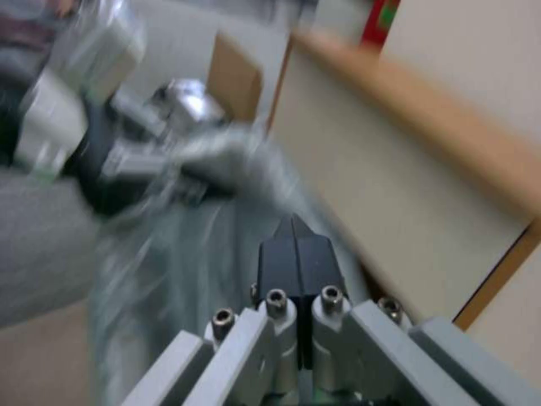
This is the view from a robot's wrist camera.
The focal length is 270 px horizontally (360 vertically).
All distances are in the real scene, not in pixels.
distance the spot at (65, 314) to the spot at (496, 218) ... 66.3 centimeters
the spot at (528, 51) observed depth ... 51.0 centimeters
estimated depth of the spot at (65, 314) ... 49.6 centimeters
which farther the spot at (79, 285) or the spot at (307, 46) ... The spot at (79, 285)
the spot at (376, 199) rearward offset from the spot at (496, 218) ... 10.7 centimeters
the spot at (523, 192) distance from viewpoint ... 25.9 centimeters
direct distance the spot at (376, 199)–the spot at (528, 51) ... 40.9 centimeters
